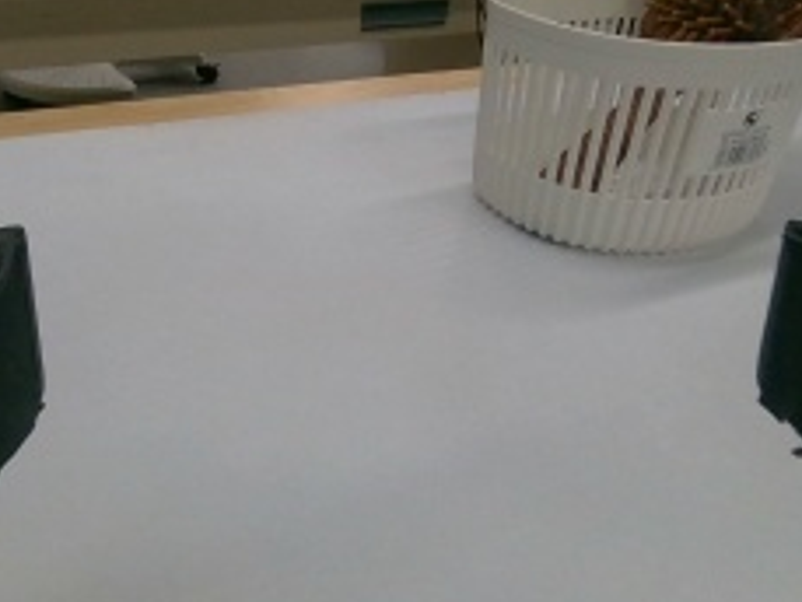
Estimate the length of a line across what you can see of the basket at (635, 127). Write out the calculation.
Physical span ≈ 14.3 cm
Edge pixels: (490, 12), (791, 137)
Apparent span = √((791 − 490)² + (137 − 12)²) = 326 px
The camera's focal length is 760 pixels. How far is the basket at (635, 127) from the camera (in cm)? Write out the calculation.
Depth = focal length × physical span ÷ apparent span = 760 × 14.3 ÷ 326 = 33.3 cm
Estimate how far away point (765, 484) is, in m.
0.230
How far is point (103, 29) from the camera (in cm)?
144.5
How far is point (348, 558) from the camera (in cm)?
20.3
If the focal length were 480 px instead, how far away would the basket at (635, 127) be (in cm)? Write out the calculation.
Depth = focal length × physical span ÷ apparent span = 480 × 14.3 ÷ 326 = 21.1 cm
